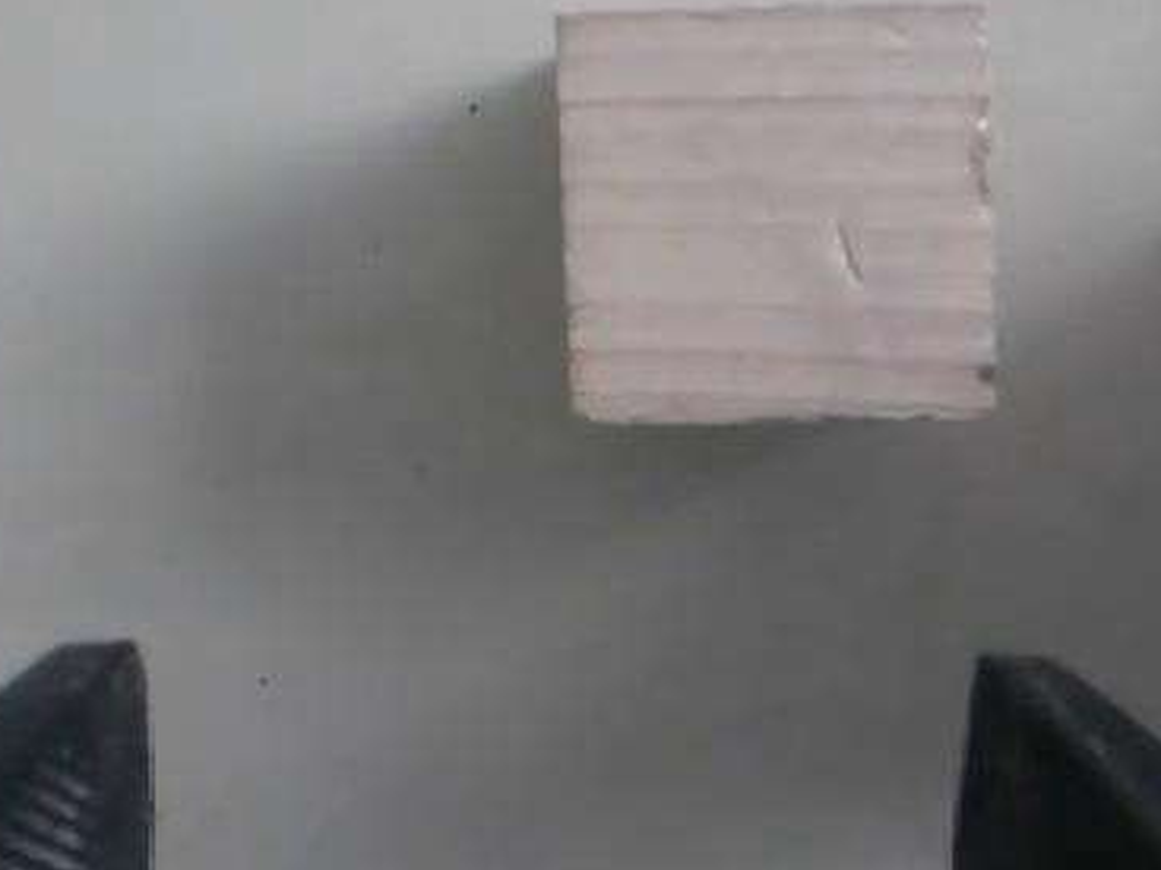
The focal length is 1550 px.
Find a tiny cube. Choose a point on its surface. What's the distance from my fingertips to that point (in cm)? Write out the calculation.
Where the fingertips would meet: pixel (575, 764), depth: about 12.0 cm
Tiny cube: pixel (773, 169), depth: about 18.1 cm
Forward = object depth - fingertip depth = 18.1 - 12.0 = 6.1 cm
Right of the fingertips: about 2.4 cm
Down from the fingertips: about -5.3 cm
Straight-line distance = sqrt(forward^2 + right^2 + down^2) = sqrt(6.1^2 + 2.4^2 + (-5.3)^2) = 8.4 cm
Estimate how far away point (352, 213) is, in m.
0.23
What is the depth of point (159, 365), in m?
0.24
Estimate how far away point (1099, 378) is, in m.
0.23
